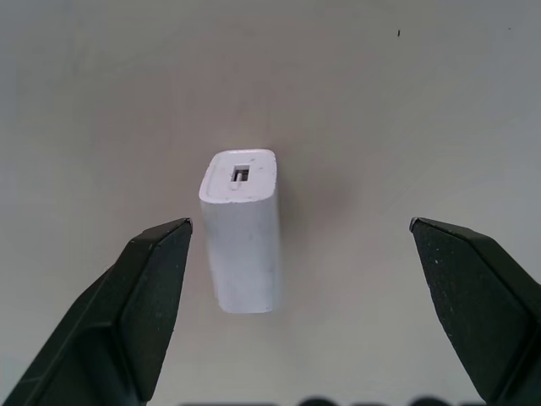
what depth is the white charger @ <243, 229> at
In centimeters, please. 10.1 cm
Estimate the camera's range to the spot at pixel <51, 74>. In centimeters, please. 10.8 cm
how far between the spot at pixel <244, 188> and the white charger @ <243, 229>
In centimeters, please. 1.3 cm
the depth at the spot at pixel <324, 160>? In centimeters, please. 12.5 cm
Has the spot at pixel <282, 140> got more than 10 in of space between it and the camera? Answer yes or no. No
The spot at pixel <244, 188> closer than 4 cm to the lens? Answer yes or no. No
